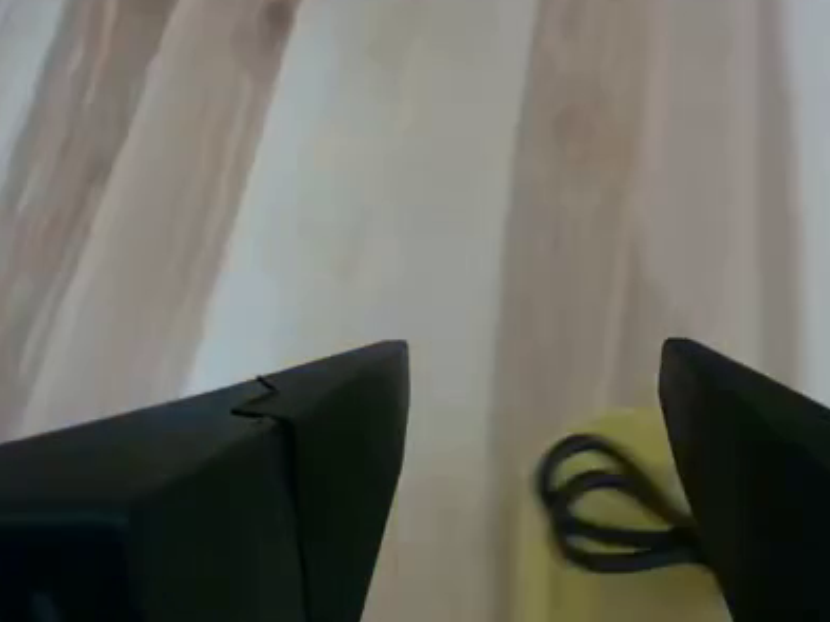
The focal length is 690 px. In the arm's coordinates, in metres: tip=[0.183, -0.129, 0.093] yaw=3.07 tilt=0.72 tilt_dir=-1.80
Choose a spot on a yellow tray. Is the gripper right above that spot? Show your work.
Yellow tray: at (565, 595)
Going straight down, the gripper lands at: (456, 438)
Offset right in the picture ≈ 0.033 m
Offset up in the picture ≈ -0.046 m
Picture right, in the arm's axes = (cos(yaw), sin(yaw)) = (cos(3.07), sin(3.07)) = (-0.997, 0.072)
Picture up, in the arm's axes = (-sin(yaw), cos(yaw)) = (-0.072, -0.997)
Move = offset right × picture right + offset up × picture up = 0.033 × (-0.997, 0.072) + (-0.046) × (-0.072, -0.997) = (-0.030, 0.048) m
New position = tip + move = (0.183, -0.129) + (-0.030, 0.048) = (0.153, -0.081) m
Length of the move = √((-0.030)² + 0.048²) = 0.057 m
Lined up (within 0.02 m)? 0.057 ≥ 0.02, so no
